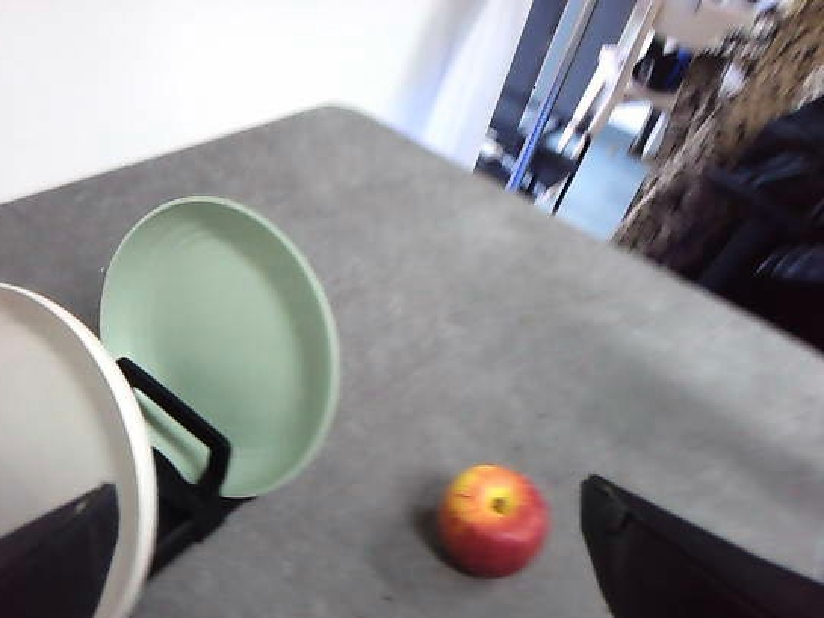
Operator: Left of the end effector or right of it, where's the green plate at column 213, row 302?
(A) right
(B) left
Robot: B
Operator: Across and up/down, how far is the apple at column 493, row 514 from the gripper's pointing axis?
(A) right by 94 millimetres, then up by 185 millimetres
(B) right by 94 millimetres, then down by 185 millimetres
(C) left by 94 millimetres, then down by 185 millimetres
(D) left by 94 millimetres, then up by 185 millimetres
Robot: B
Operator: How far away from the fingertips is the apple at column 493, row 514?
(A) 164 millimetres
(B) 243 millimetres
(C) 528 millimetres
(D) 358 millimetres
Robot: D
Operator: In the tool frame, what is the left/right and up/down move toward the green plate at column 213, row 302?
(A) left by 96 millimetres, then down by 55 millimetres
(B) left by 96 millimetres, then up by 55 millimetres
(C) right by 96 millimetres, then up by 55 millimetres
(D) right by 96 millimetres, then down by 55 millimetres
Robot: A
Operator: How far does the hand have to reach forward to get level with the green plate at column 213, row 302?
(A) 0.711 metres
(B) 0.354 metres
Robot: B
